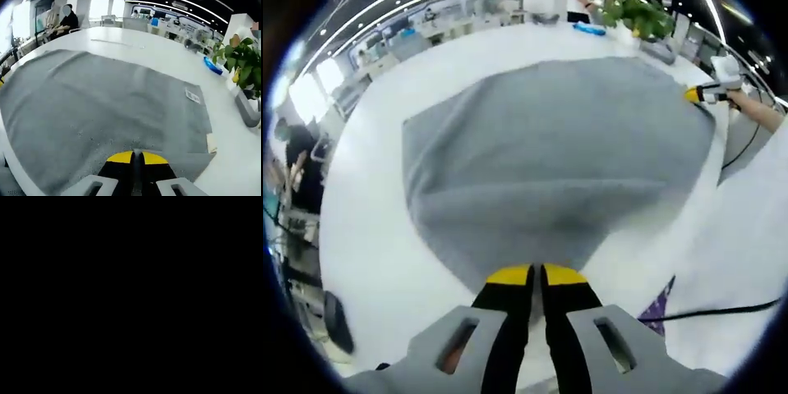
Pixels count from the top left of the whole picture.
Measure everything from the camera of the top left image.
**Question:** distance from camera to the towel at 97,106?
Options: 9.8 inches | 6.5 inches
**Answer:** 6.5 inches

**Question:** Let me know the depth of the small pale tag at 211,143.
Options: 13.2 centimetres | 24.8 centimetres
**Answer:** 13.2 centimetres

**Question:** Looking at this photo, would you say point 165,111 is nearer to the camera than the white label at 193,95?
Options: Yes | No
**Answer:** Yes

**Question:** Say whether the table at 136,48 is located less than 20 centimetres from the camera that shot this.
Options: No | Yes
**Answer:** No

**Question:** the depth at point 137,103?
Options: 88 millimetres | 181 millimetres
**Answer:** 181 millimetres

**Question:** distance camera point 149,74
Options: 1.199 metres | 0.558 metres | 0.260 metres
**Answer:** 0.260 metres

